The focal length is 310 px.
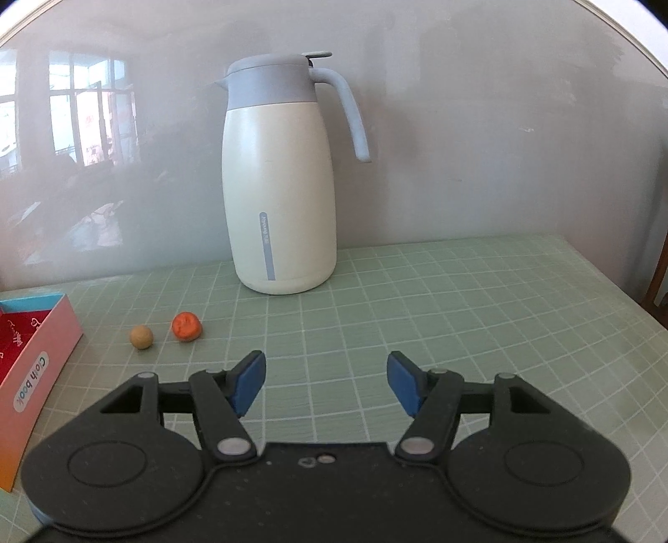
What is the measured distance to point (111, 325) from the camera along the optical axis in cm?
31.1

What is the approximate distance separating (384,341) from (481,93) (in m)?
0.400

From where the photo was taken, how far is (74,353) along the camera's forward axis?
0.265 m

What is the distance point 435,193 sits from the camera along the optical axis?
1.465ft

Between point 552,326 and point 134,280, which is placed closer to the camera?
point 552,326

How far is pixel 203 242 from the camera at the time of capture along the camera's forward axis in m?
0.449

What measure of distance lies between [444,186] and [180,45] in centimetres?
44.7

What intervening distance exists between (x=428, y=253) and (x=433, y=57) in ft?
0.967

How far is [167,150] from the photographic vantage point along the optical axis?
375 millimetres

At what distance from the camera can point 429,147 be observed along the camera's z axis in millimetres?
410

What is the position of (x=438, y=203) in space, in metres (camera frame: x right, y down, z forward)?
(0.174, -0.126, 0.455)

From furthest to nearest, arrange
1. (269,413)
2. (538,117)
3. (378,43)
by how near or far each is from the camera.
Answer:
(538,117) → (378,43) → (269,413)

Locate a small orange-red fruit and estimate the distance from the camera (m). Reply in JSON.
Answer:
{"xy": [187, 326], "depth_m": 0.286}

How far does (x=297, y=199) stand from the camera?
304 mm

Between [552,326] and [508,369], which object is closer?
[508,369]

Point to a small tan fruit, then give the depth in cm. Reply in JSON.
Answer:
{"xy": [141, 336], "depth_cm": 27.0}

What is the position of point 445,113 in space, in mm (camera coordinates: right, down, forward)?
(173, -250, 385)

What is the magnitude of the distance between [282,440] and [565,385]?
0.810 feet

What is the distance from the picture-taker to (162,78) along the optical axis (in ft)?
1.053
